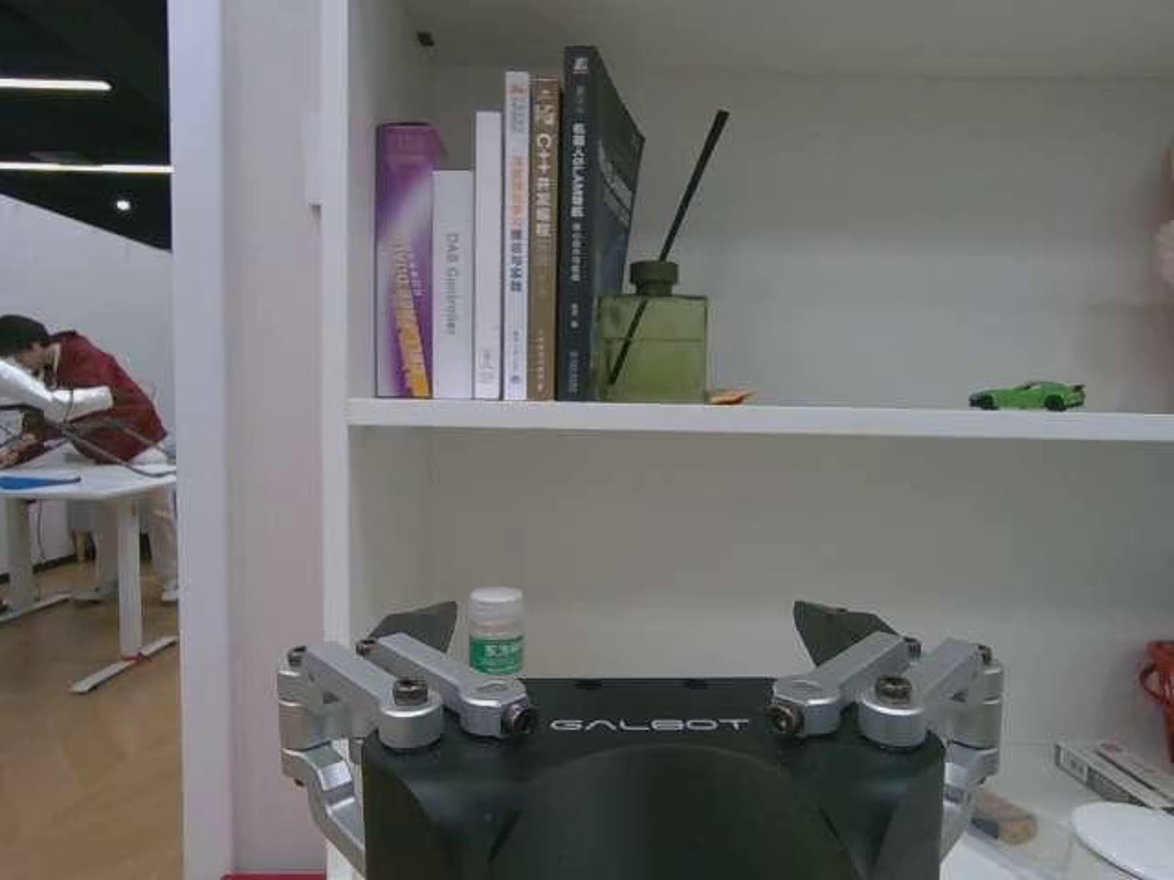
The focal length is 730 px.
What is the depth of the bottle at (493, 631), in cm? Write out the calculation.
Actual size ≈ 4.0 cm
Opposite edges: (468, 631), (523, 631)
Apparent size = 523 - 468 = 55 px
Distance = focal length × actual size / apparent size = 730 × 4.0 / 55 = 53.1 cm
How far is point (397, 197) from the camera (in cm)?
53.7
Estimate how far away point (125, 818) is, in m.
1.866
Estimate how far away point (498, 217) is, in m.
0.530
